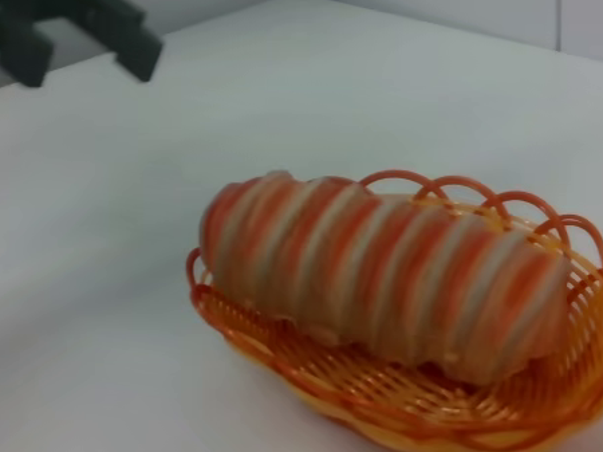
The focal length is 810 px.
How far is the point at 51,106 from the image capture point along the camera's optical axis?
2.540 ft

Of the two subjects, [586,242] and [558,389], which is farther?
[586,242]

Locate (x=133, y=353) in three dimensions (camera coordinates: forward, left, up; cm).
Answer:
(39.8, 8.3, -6.3)

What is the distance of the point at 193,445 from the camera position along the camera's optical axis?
1.092 ft

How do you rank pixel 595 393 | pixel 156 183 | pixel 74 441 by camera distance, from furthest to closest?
1. pixel 156 183
2. pixel 74 441
3. pixel 595 393

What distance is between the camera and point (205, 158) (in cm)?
59.3

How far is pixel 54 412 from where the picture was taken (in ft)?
1.208

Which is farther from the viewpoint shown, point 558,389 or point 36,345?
point 36,345

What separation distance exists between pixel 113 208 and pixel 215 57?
31.7 centimetres

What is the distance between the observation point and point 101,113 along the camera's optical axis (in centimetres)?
73.0

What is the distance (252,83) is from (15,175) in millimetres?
220

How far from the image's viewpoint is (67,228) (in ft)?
1.749

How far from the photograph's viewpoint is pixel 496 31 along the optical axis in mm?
702

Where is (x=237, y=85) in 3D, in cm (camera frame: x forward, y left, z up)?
(72.8, 5.7, 12.7)

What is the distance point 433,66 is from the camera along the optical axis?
0.676m

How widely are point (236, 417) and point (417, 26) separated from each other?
1.755ft

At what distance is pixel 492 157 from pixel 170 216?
0.207 metres

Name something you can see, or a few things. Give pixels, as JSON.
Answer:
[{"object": "orange wire basket", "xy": [414, 403]}, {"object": "long bread", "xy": [387, 274]}]
